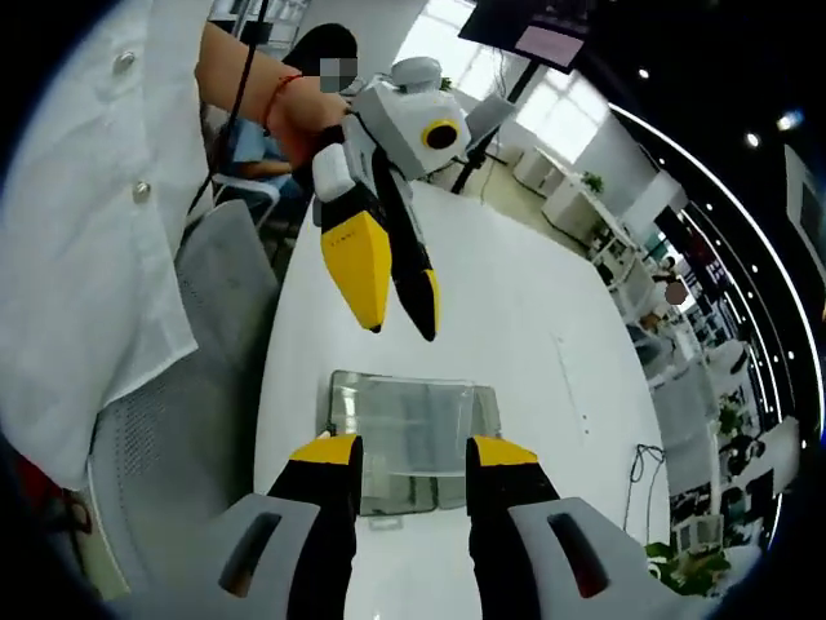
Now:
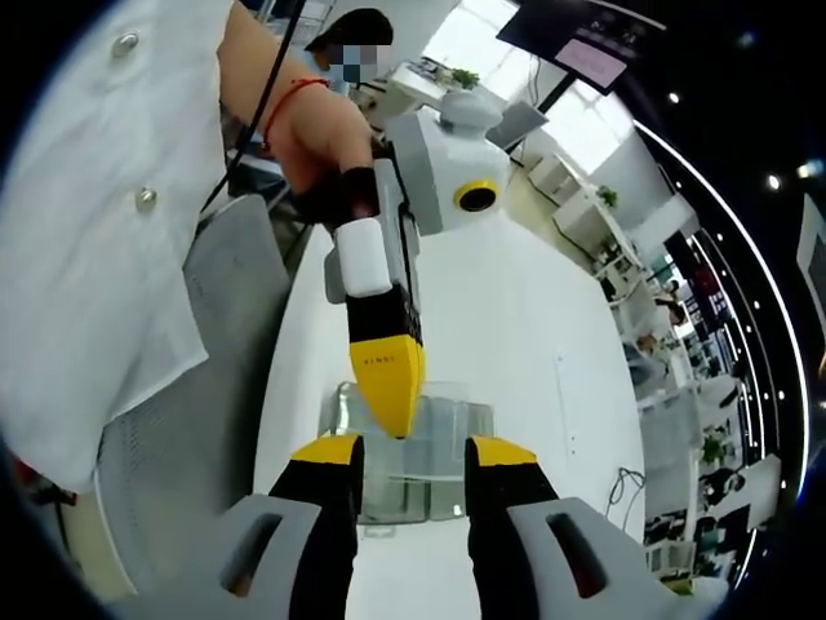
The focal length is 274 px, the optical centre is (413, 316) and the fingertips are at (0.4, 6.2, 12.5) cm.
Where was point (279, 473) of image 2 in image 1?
[278, 473]
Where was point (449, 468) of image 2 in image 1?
[453, 462]
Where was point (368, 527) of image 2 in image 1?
[373, 519]
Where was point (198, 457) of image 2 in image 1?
[194, 457]
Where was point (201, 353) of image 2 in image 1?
[192, 342]
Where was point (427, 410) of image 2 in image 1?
[425, 397]
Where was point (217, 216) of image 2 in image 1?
[204, 218]
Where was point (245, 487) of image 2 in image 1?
[245, 488]
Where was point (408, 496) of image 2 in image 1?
[414, 486]
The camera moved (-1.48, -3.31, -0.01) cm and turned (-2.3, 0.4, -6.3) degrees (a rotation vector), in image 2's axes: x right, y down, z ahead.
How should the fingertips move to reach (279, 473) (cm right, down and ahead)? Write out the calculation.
Match in image 1: (278, 473)
Lens distortion: too large to triangulate
Depth by eye: about 24.1 cm
Right of the camera: about -14.9 cm
Down from the camera: about 17.4 cm
From the fingertips = (right, down, depth) - fingertips = (-14.9, 17.4, 24.1) - (0.4, 6.2, 12.5) = (-15.3, 11.2, 11.6) cm
Between the fingers? no
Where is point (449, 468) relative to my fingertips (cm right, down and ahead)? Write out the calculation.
Match in image 1: (453, 462)
Lens distortion: too large to triangulate
Depth by eye: about 31.6 cm
Right of the camera: about 4.7 cm
Down from the camera: about 19.8 cm
From the fingertips = (right, down, depth) - fingertips = (4.7, 19.8, 31.6) - (0.4, 6.2, 12.5) = (4.3, 13.6, 19.1) cm
Between the fingers? no
